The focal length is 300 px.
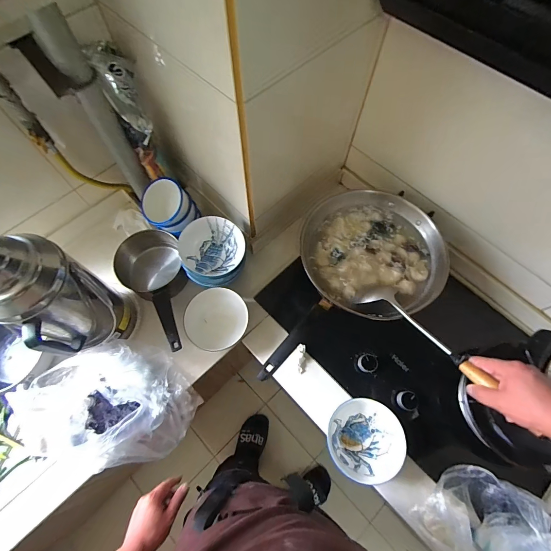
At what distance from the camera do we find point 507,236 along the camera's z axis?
2.401 feet

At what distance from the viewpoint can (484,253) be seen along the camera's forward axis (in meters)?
0.78

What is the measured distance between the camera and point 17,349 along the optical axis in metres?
0.77

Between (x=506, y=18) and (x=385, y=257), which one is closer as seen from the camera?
(x=506, y=18)

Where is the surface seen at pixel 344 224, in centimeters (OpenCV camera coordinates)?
(16.4, -12.3, 74.0)

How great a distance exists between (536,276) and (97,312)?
0.98 metres

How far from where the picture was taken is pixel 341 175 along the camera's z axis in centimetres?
91.8

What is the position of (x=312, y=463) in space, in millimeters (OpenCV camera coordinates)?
(167, 867, 1379)

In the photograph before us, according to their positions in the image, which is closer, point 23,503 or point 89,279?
point 89,279

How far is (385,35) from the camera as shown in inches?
23.55

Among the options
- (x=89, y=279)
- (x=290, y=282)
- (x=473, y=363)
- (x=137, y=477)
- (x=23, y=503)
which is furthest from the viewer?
(x=137, y=477)

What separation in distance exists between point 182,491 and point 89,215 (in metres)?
0.73

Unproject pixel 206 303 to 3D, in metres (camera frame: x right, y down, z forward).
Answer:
(-0.166, 0.067, 0.717)

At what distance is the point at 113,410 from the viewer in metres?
0.62

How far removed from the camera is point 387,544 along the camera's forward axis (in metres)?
1.27

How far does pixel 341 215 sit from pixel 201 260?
36.2 cm

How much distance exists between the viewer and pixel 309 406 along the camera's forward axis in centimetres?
69.8

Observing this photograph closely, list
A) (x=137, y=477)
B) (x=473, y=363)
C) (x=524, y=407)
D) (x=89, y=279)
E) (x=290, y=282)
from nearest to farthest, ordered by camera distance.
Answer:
(x=524, y=407), (x=473, y=363), (x=89, y=279), (x=290, y=282), (x=137, y=477)

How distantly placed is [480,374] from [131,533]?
659 millimetres

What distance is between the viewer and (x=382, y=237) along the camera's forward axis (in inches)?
28.76

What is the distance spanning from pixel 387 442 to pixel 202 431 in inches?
42.40

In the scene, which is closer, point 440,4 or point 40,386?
point 440,4

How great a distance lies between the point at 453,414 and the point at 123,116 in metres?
0.95
